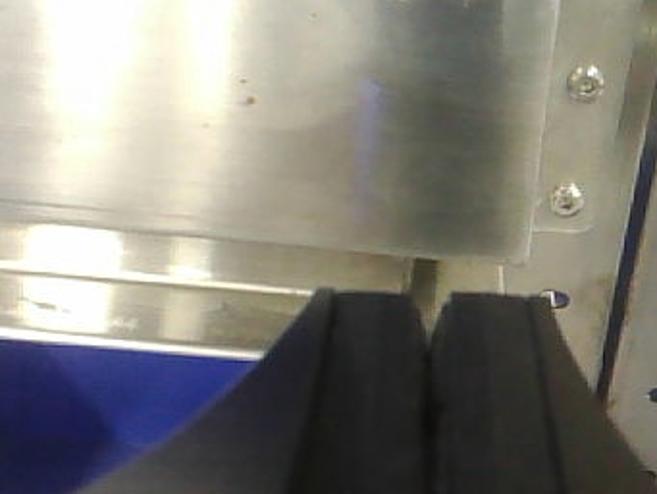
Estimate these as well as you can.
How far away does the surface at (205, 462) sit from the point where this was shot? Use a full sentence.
The image puts the surface at (205, 462) at a depth of 8.0 cm.
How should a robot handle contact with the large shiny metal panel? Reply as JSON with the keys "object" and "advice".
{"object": "large shiny metal panel", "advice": "Approach slowly, avoid scraping the surface, and keep clear of its edges."}
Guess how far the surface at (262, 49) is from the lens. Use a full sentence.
The surface at (262, 49) has a depth from the camera of 19.6 cm.
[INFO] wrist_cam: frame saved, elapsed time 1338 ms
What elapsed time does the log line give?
The log line gives an elapsed time of 1338 ms.
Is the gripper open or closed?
The gripper looks closed, or very nearly so, with its two fingers almost touching.
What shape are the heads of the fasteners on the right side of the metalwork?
The fastener heads are round.
